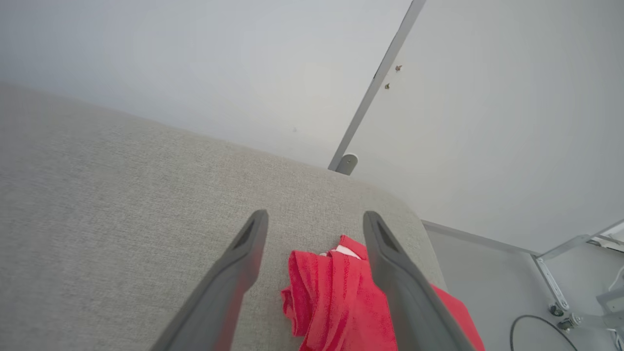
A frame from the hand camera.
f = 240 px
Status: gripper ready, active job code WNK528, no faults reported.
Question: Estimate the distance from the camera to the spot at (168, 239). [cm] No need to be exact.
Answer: 21 cm.

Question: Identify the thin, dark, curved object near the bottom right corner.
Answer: It looks like a black cable.

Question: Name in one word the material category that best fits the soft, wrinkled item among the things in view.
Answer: Fabric

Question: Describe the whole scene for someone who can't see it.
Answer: Two dark gripper fingers reach over a grey, speckled surface with a rounded corner, and a crumpled red cloth lies between and beyond them. Behind the surface are plain pale panels with a slanted metal strip, and a dark cable and some metal framing show at the lower right.

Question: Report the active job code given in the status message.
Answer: The active job code is WNK528.

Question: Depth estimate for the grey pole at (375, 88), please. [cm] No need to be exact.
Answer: 47 cm.

